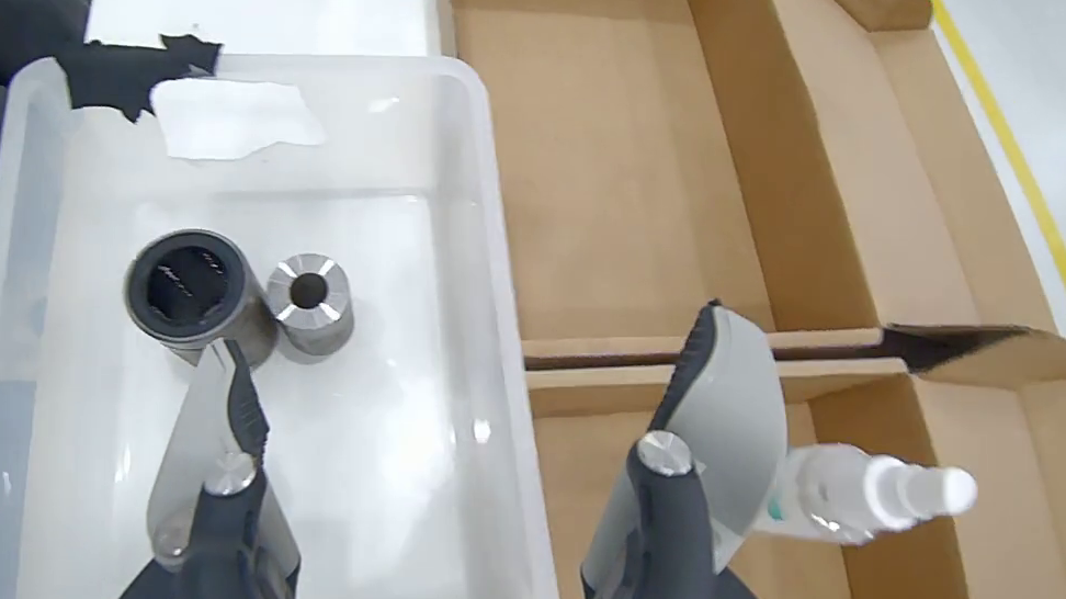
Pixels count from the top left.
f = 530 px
the white label len	0.073 metres
range to the white label	0.247 metres
